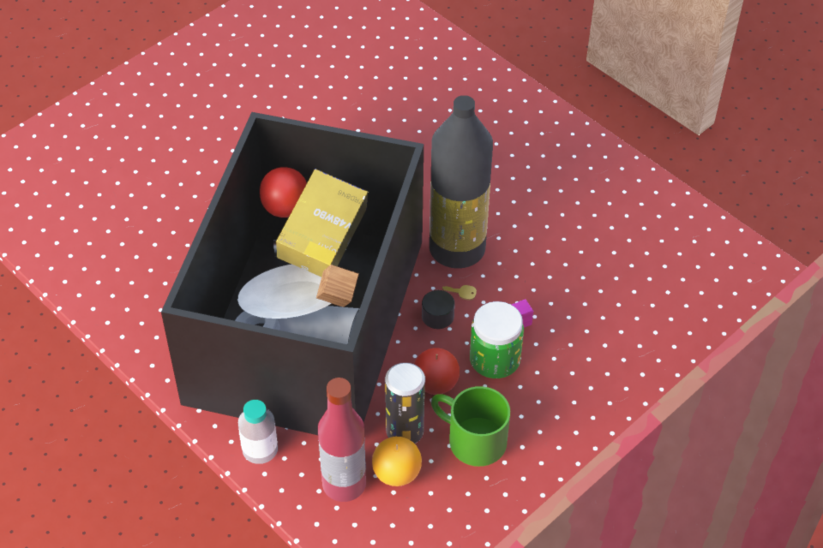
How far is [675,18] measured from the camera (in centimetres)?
334.1

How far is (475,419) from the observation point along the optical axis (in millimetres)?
2048

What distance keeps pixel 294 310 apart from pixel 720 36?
161.2 centimetres

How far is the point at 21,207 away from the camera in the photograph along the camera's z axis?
229.6cm

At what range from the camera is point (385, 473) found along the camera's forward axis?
194.5cm

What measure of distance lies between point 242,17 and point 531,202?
2.157ft

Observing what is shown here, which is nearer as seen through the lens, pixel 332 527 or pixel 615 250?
pixel 332 527

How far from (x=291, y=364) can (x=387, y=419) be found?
0.559 ft

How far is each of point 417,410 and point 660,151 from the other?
1702 mm

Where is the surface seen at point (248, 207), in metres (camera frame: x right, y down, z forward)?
(-0.244, -0.099, 2.171)

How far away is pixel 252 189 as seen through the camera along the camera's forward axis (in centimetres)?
217.4

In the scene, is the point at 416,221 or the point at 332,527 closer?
the point at 332,527

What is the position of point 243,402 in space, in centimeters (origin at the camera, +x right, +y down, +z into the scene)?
(-23.4, 17.8, 201.5)

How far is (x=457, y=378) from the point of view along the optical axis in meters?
2.055

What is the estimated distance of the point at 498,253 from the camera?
88.28 inches

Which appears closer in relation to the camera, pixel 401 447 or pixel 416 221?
pixel 401 447

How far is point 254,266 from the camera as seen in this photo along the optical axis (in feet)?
7.282
